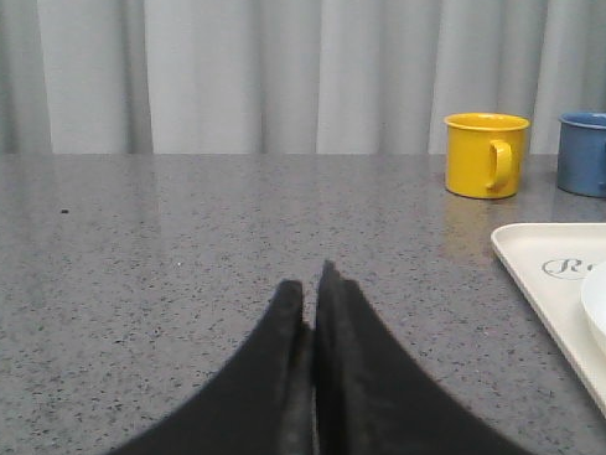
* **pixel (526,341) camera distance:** 32.6cm
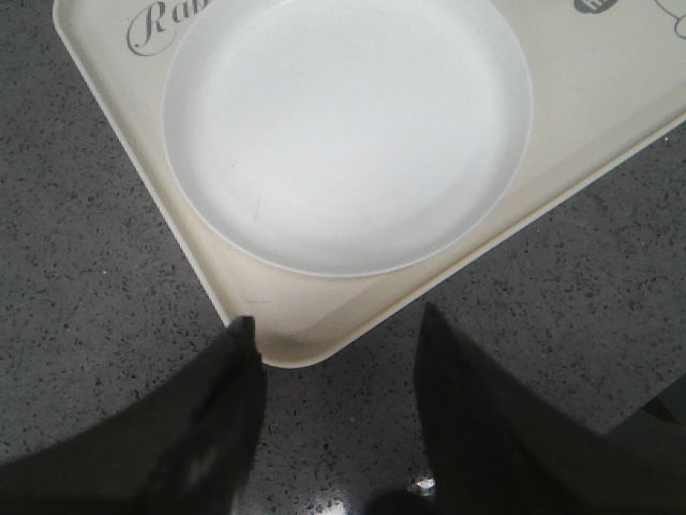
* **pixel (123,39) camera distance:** 30.7cm
